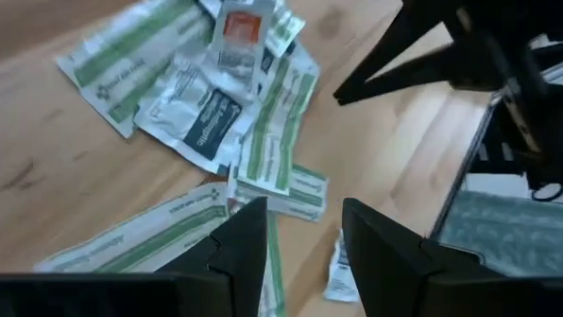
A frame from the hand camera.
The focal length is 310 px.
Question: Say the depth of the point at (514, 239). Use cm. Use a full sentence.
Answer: The point at (514, 239) appears at a camera distance of 219.7 centimetres.

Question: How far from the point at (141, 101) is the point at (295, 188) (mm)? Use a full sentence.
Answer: Between the point at (295, 188) and the point at (141, 101), the distance is 110 millimetres.

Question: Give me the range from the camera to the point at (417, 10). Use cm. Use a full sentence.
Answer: Measured from the camera, the point at (417, 10) is 15.5 centimetres away.

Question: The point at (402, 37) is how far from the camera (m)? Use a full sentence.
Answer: The point at (402, 37) is at a depth of 0.162 metres.

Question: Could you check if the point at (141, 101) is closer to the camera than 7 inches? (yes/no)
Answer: yes

